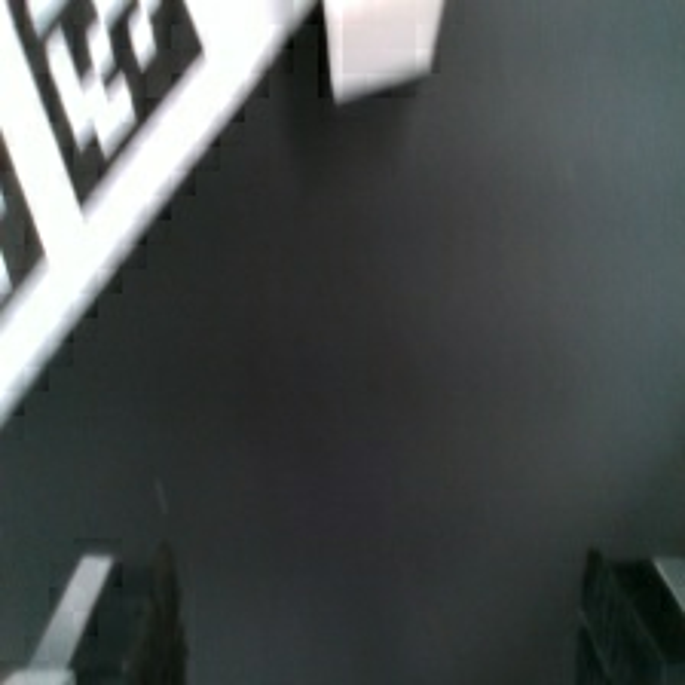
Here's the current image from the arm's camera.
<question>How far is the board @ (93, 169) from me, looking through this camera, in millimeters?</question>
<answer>about 151 millimeters</answer>
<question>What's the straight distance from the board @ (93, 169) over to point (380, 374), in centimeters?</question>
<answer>about 9.6 centimeters</answer>
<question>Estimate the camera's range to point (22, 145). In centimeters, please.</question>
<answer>about 15.2 centimeters</answer>
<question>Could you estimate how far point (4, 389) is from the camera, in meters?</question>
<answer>about 0.151 meters</answer>
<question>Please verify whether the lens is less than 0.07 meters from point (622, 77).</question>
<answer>no</answer>
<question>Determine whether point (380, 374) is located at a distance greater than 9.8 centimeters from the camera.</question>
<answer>yes</answer>
